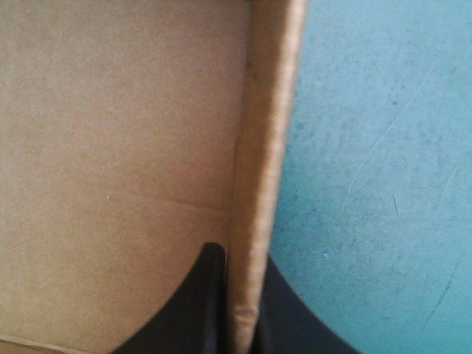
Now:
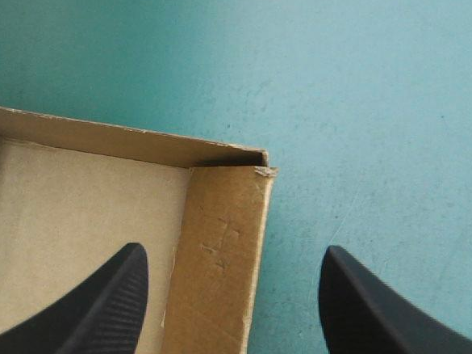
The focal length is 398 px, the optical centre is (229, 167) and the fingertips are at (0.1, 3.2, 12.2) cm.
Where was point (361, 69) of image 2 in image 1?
out of view
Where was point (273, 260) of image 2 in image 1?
[298, 159]
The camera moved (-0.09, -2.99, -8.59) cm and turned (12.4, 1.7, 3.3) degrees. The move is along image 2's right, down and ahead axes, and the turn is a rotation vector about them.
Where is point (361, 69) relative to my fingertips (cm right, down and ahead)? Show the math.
Same point in image 1: out of view, so can't triangulate
Depth ≈ 32.4 cm
Right of the camera = (x − centre x) × depth / focal length = (361 − 229) × 32.4 / 398 = 10.7 cm
Down from the camera = (y − centre y) × depth / focal length = (69 − 167) × 32.4 / 398 = -8.0 cm
Offset = (right, down, depth) − fingertips = (10.7, -8.0, 32.4) − (0.1, 3.2, 12.2) = (10.6, -11.2, 20.2) cm
Between the fingers? no
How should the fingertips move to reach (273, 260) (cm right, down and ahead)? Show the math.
Same point in image 1: (298, 159)
Lens distortion: small
Without the rotation = (298, 159) rotated by (-12.4, -1.7, -3.3) degrees = (289, 242)
Parallax in y = 242 − 260 = -18 px
Pixels from centre = 242 − 167 = 75 px
Depth = (focal length × move down − pixels from centre × move ahead) / parallax = (398 × (-2.99) − 75 × (-8.59)) / (-18) = (-1190.02 − (-644.25)) / (-18) = -545.77 / (-18) = 30.3 cm
Right of the camera = (x − centre x) × depth / focal length = (273 − 229) × 30.3 / 398 = 3.3 cm
Down from the camera = (y − centre y) × depth / focal length = (260 − 167) × 30.3 / 398 = 7.1 cm
Offset = (right, down, depth) − fingertips = (3.3, 7.1, 30.3) − (0.1, 3.2, 12.2) = (3.2, 3.9, 18.1) cm
Between the fingers? no
